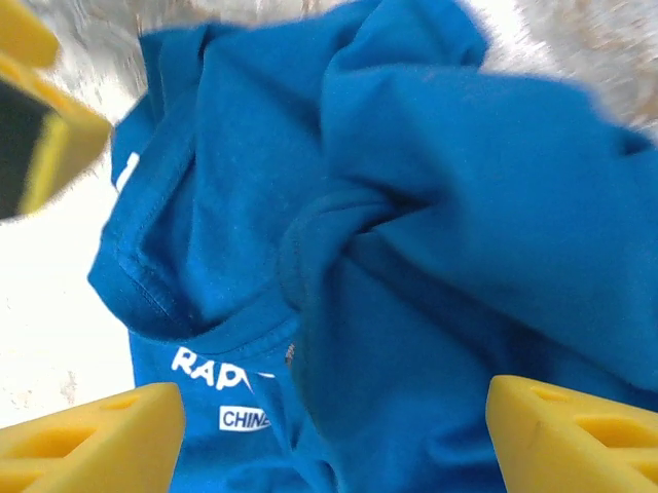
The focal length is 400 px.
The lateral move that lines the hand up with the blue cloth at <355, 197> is 0.7 centimetres right.
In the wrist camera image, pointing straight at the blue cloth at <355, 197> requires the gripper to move up.
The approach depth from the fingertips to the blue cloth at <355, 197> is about 5.9 centimetres.
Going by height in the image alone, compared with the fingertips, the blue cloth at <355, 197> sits higher.
